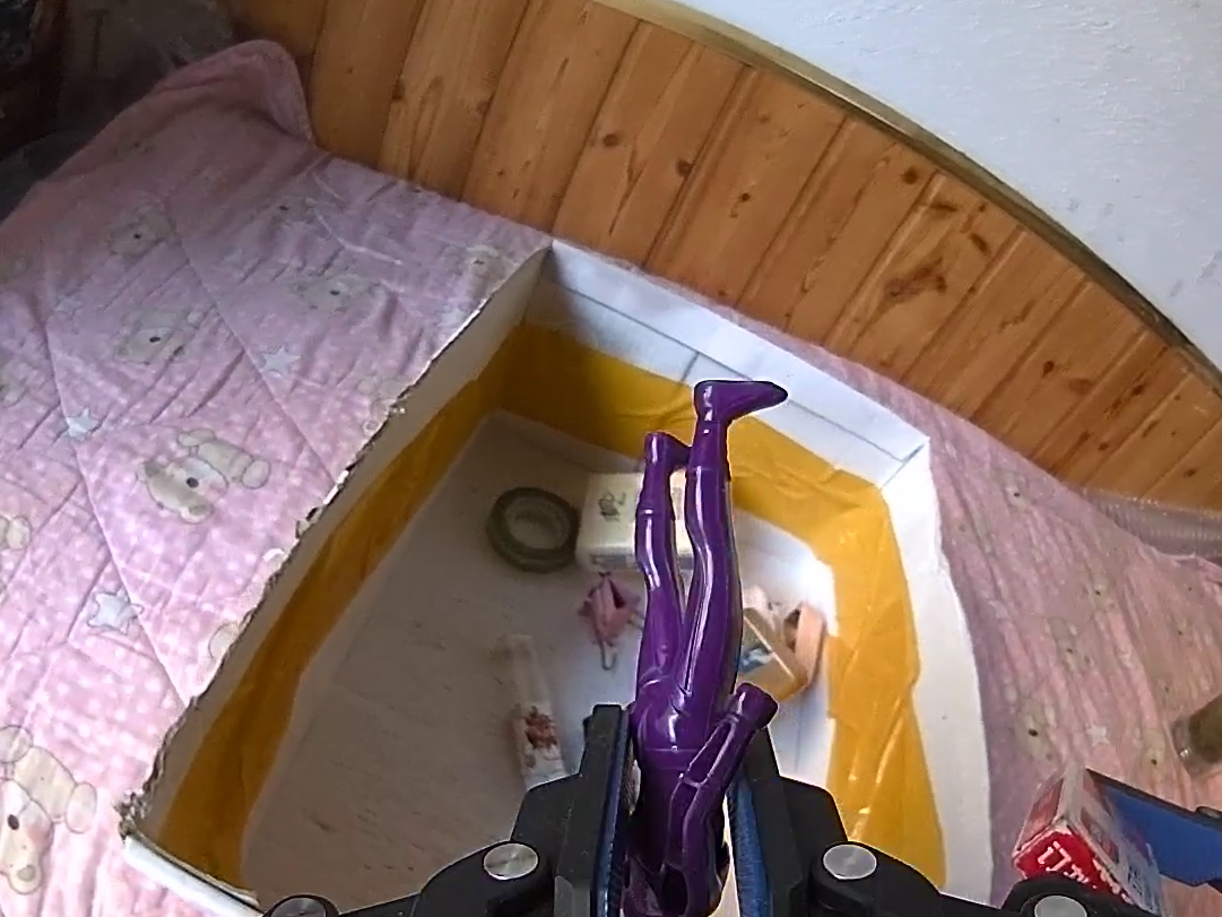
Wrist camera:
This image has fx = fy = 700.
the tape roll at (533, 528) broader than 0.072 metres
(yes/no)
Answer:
no
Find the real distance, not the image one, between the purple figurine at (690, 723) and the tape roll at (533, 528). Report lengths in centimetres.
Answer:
25.5 centimetres
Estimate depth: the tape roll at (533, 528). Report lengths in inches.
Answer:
13.7 inches
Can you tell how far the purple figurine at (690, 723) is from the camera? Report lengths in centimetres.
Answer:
10.7 centimetres
